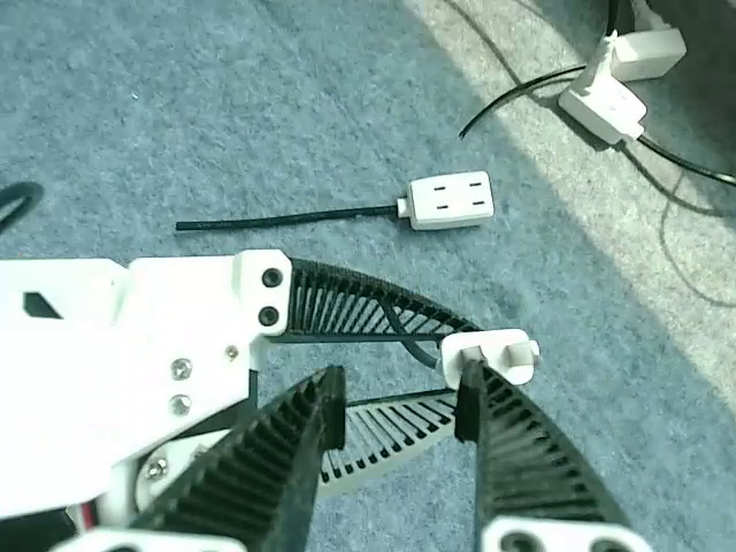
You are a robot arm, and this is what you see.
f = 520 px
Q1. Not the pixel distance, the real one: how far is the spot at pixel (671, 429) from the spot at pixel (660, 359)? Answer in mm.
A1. I get 42 mm.

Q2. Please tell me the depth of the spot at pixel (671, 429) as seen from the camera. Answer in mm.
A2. 313 mm from the camera.

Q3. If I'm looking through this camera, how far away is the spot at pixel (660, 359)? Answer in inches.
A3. The camera is 12.6 in from the spot at pixel (660, 359).

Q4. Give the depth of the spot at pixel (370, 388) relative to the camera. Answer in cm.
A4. I'd estimate 29.8 cm.

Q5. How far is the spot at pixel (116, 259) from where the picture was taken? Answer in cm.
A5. Roughly 29.3 cm from the viewpoint.

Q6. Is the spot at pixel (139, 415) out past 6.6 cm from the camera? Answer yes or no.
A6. Yes.

